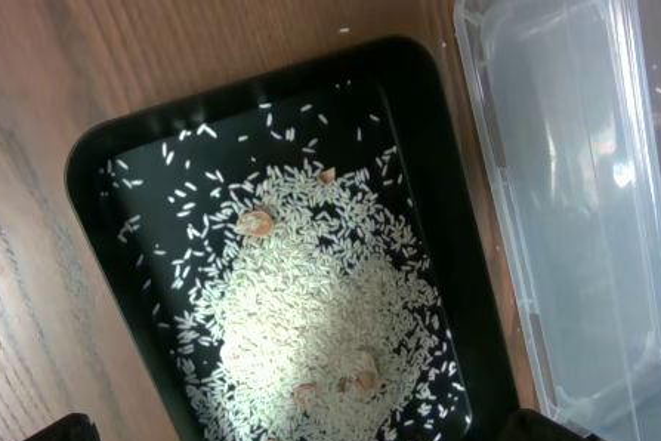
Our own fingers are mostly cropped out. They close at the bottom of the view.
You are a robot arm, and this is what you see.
Query: Is the rice-strewn black tray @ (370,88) positioned to the left or right of the gripper in this frame? Tell me briefly.
Result: Right.
Query: wrist cam: the rice-strewn black tray above or below the jaws' center line, how far
Tell me briefly.
Result: 0.043 m up relative to the gripper axis.
Query: Given the gripper's current pointing direction, how far ahead of the fingertips is the rice-strewn black tray? Tell me briefly.
Result: About 0.224 m, forward only.
